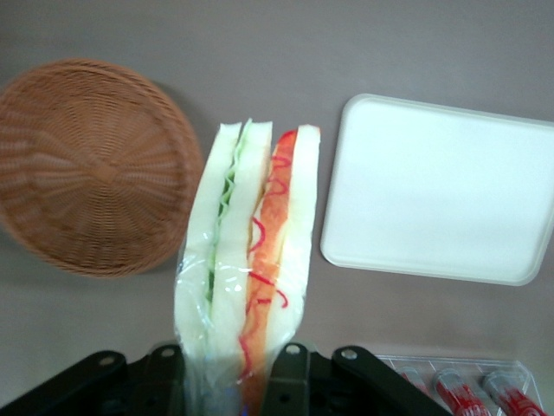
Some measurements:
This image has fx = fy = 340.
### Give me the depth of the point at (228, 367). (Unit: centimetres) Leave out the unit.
10.5

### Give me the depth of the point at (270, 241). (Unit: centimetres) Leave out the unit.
12.1

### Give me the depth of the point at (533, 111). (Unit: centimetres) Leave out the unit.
50.6

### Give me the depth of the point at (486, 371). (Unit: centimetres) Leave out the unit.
61.1

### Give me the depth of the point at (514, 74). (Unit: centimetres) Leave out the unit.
49.2

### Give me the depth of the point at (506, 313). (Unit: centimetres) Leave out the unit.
59.1

